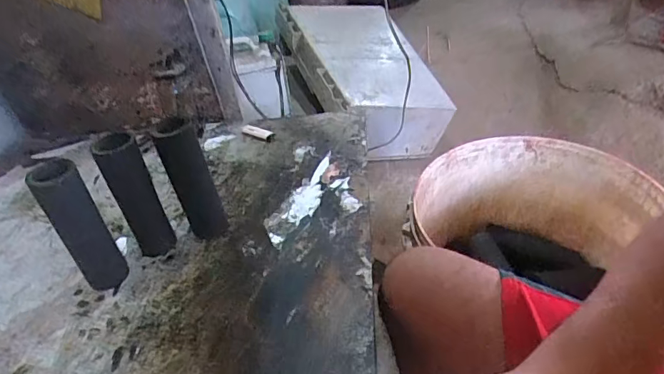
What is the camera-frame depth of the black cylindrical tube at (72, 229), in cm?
57.1
